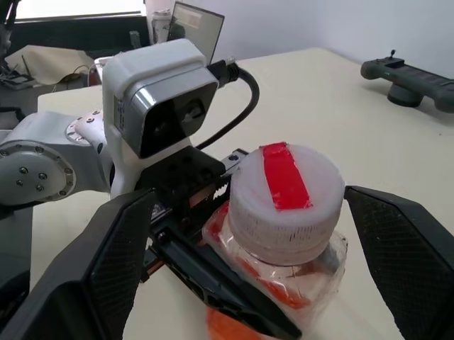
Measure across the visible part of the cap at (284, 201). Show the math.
Physical span ≈ 4.6 cm
Edge pixels: (272, 263), (295, 146)
Span in the image = √((295 − 272)² + (263 − 146)²) = 119 px
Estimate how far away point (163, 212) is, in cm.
14.6
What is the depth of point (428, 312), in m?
0.06
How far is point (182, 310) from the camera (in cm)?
25.0
